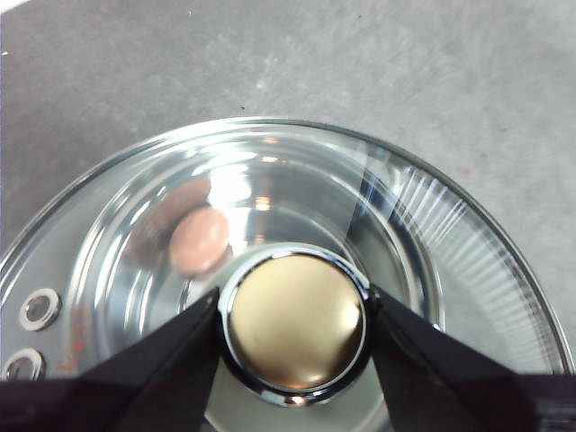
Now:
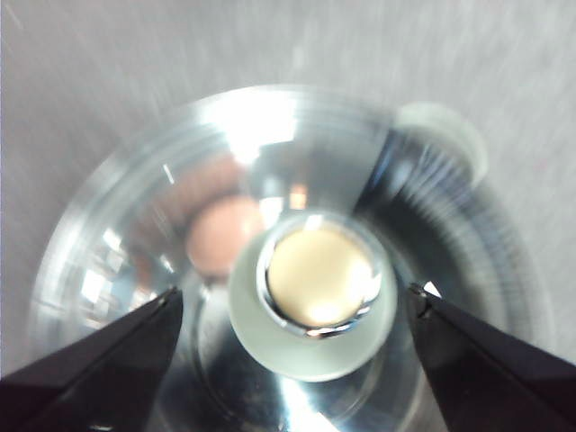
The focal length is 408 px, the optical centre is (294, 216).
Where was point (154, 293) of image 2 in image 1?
[144, 292]
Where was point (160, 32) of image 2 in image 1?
[137, 61]
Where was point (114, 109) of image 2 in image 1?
[98, 131]
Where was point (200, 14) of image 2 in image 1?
[172, 45]
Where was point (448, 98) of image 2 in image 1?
[388, 120]
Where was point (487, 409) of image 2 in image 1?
on the gripper
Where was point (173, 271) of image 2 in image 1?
[159, 271]
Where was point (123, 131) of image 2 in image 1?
[107, 151]
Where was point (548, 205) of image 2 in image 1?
hidden
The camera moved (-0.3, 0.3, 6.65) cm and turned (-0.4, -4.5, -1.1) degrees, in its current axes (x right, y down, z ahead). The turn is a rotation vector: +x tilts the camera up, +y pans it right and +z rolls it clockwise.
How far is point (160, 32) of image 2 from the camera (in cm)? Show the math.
Same point in image 1: (137, 61)
Lens distortion: small
Corrected for the turn = (137, 61) rotated by (0.4, 4.5, 1.1) degrees = (175, 59)
Parallax in y = 59 − 32 = 27 px
Pixels from centre = 59 − 216 = -157 px
Depth = (focal length × move down − pixels from centre × move ahead) / parallax = (408 × 0.3 − (-157) × 6.65) / 27 = (122.4 − (-1044.05)) / 27 = 1166.45 / 27 = 43.2 cm
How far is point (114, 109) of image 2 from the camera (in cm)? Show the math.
Same point in image 1: (98, 131)
Lens distortion: small
Corrected for the turn = (98, 131) rotated by (0.4, 4.5, 1.1) degrees = (137, 128)
Parallax in x = 137 − 114 = 23 px
Pixels from centre = 137 − 294 = -157 px
Depth = (focal length × move right − pixels from centre × move ahead) / parallax = (408 × (-0.3) − (-157) × 6.65) / 23 = (-122.4 − (-1044.05)) / 23 = 921.65 / 23 = 40.1 cm
